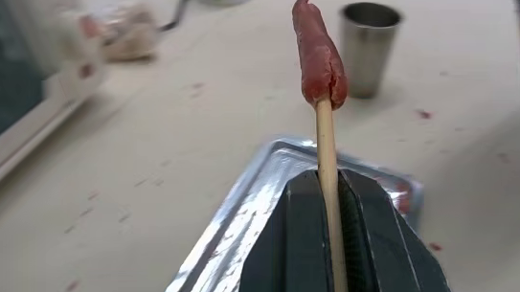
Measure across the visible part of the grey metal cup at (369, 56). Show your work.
Real size ≈ 9.8 cm
Endpoints: (369, 97), (371, 3)
Apparent size = √((371 - 369)² + (97 - 3)²) = 94 px
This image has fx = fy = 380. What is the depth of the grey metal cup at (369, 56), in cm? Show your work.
Distance = focal length × real size / apparent size = 380 × 9.8 / 94 = 39.6 cm
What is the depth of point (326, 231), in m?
0.070
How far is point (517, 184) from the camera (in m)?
0.313
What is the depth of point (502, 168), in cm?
32.8
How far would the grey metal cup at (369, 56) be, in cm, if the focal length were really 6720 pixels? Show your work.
Distance = focal length × real size / apparent size = 6720 × 9.8 / 94 = 700.6 cm
